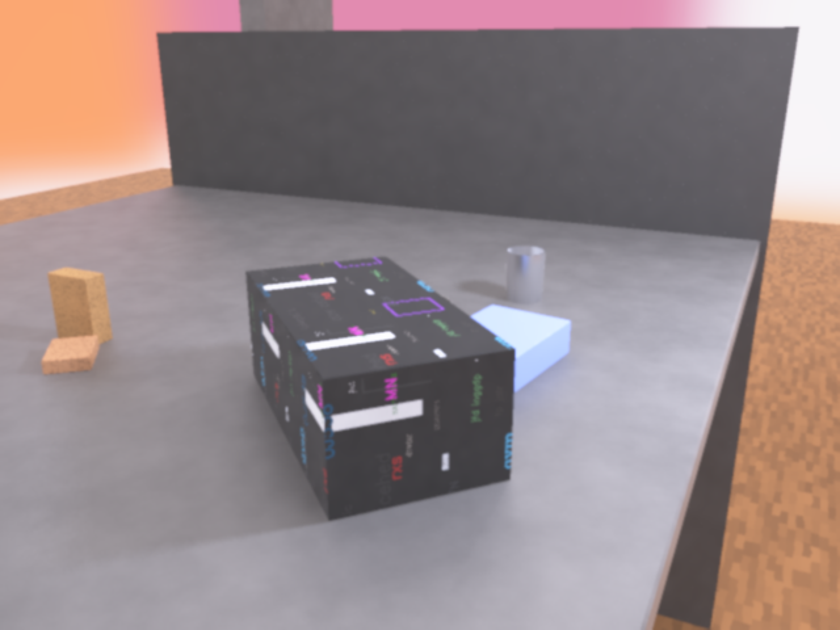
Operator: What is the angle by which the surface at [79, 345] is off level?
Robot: 0°
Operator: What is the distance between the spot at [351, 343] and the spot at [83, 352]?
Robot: 33.9 cm
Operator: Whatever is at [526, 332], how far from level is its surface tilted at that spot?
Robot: 0°
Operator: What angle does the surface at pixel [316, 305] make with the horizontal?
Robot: 0°
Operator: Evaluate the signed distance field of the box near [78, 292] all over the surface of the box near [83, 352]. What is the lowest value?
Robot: 0.5 cm
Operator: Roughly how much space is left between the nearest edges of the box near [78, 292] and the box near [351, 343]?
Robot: 18.5 cm
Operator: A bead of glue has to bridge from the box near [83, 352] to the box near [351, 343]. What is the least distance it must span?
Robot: 15.2 cm
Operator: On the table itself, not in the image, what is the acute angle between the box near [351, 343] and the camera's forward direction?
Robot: 22°
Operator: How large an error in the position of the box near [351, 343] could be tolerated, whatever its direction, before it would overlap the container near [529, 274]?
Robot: 20.7 cm
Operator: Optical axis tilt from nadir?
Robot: 71°
